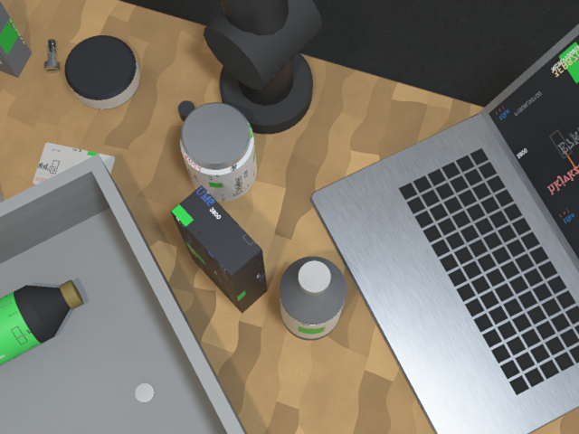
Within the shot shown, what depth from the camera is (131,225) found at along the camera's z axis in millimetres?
855

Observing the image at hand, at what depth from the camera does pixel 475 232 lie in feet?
3.161

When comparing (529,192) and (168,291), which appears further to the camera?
(529,192)

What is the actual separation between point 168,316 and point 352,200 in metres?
0.268

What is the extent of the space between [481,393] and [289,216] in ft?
0.953

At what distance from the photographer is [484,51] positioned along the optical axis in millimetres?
1729

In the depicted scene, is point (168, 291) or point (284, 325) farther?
point (284, 325)

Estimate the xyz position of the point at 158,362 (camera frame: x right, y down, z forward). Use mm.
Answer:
(-144, 159, 931)

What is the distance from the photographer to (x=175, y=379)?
92.6 centimetres

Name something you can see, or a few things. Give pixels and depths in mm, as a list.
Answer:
- cap (185,108): 1001 mm
- coin (144,392): 920 mm

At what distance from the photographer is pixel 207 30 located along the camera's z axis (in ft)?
2.820

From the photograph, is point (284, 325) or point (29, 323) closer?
point (29, 323)

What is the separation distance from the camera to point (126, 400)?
0.919m

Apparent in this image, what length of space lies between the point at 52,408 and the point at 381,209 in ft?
1.392

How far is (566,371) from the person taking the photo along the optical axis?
0.919 m

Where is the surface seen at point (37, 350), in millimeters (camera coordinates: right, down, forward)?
(-278, 147, 935)

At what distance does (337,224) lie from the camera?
3.174 ft

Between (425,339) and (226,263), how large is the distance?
272 millimetres
